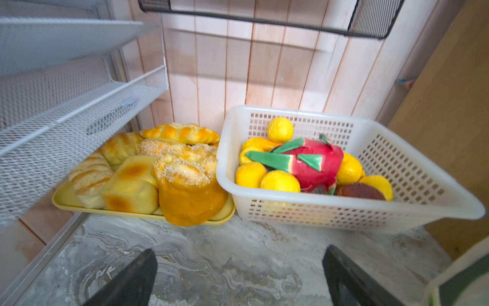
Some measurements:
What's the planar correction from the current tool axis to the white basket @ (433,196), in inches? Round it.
Right: 12 in, down: 3 in
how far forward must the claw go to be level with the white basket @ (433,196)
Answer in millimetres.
145 mm
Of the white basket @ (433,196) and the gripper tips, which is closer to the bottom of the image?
The gripper tips
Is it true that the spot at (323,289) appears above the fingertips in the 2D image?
No
